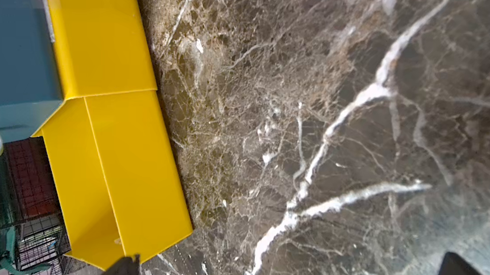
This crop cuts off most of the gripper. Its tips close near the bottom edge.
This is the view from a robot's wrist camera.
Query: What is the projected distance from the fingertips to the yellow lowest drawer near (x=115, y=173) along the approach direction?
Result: 5.0 inches.
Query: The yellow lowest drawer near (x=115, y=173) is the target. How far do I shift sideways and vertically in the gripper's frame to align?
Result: 5.3 inches left and 2.5 inches down.
